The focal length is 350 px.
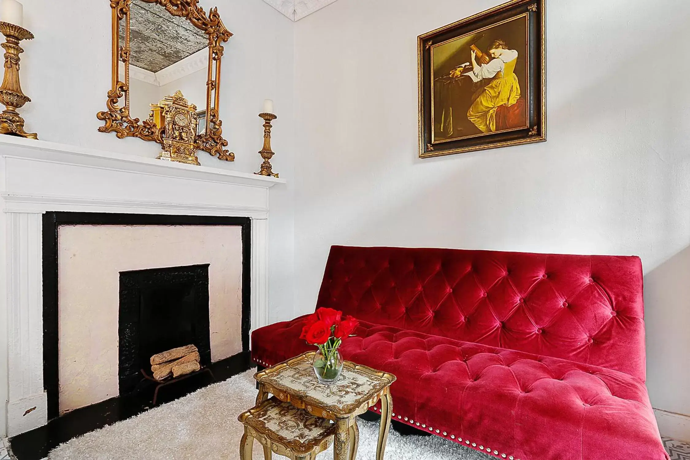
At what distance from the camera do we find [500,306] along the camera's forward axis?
198 centimetres

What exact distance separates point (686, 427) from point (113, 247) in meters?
3.33

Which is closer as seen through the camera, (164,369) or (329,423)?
(329,423)

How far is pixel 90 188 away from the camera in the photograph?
6.72ft

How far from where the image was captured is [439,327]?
212 centimetres

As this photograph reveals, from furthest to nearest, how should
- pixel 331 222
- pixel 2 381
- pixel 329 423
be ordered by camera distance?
pixel 331 222, pixel 2 381, pixel 329 423

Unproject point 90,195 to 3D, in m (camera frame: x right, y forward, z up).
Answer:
(-1.49, 2.05, 0.20)

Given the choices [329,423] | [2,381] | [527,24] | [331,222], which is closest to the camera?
[329,423]

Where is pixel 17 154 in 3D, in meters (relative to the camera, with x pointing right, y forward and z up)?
(-1.66, 1.77, 0.38)

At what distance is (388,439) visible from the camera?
174 cm

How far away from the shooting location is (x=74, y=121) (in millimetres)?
2025

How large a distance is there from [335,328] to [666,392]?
1.83 m

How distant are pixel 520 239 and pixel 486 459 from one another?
125 centimetres

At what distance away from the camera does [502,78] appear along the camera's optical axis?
222 centimetres

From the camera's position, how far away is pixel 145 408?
2.05m

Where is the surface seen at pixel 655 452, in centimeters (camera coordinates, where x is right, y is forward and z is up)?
(94, 105, -67)

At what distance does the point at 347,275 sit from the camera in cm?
263

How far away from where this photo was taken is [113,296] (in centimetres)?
221

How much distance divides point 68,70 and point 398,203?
2.25 metres

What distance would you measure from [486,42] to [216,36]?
6.45ft

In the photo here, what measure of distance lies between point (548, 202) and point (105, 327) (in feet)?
9.28

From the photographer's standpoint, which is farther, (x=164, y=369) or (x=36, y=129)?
(x=164, y=369)
